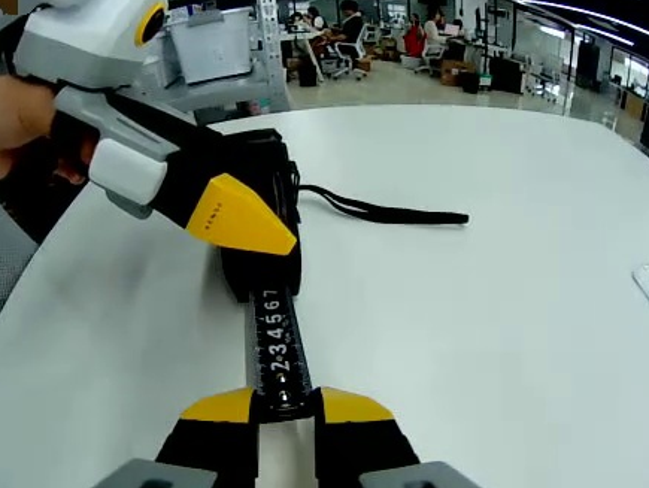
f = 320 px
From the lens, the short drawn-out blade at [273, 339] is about 13.3 cm away.
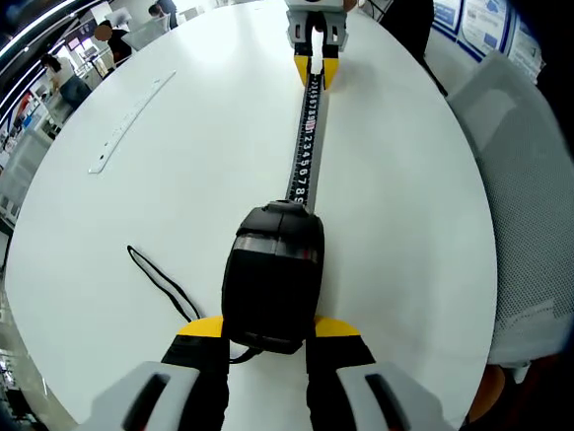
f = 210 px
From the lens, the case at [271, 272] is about 7.7 cm away.
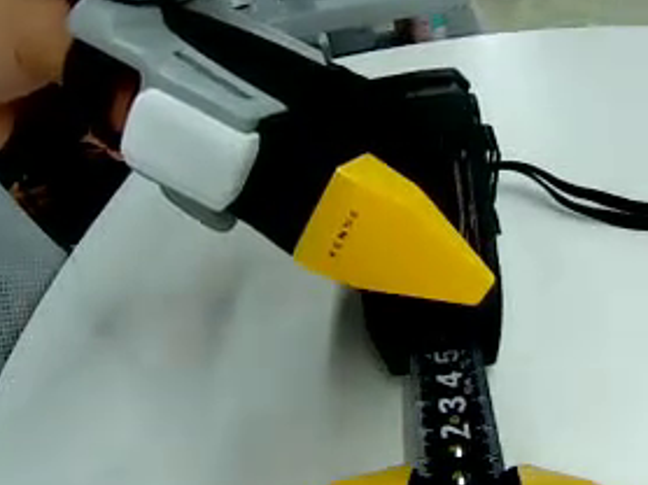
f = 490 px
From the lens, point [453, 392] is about 12.9 cm away.
